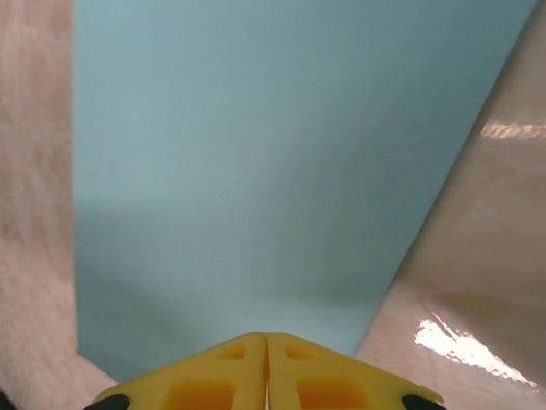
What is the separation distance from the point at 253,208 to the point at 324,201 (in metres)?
0.029

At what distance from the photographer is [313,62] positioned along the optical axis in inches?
4.46

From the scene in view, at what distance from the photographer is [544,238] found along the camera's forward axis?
85 mm

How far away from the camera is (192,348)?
0.175m

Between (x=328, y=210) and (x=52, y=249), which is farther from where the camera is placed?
(x=52, y=249)

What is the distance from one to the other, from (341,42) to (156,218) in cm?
10.9

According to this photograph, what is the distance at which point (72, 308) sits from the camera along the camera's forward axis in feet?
0.839

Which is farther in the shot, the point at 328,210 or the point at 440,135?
the point at 328,210

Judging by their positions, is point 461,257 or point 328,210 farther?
point 328,210

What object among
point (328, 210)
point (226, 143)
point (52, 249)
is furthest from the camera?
point (52, 249)

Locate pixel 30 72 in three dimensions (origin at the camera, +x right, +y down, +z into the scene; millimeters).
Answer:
(-145, -79, 239)

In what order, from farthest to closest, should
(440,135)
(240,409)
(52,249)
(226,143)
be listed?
1. (52,249)
2. (226,143)
3. (440,135)
4. (240,409)

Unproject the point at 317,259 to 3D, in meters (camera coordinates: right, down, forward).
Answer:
(0.013, 0.016, 0.124)

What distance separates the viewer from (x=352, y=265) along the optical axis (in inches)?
4.59

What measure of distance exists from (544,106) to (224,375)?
80 mm

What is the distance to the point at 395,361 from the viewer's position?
11.3 cm

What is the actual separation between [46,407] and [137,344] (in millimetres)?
186

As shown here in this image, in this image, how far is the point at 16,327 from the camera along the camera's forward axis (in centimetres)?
34.2

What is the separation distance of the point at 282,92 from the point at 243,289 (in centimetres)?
7.0

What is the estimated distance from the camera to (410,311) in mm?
107

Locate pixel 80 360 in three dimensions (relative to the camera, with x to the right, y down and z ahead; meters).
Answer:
(-0.123, 0.100, 0.261)

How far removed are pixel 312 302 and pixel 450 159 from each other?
6.0 centimetres

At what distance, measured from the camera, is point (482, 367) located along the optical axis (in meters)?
0.098
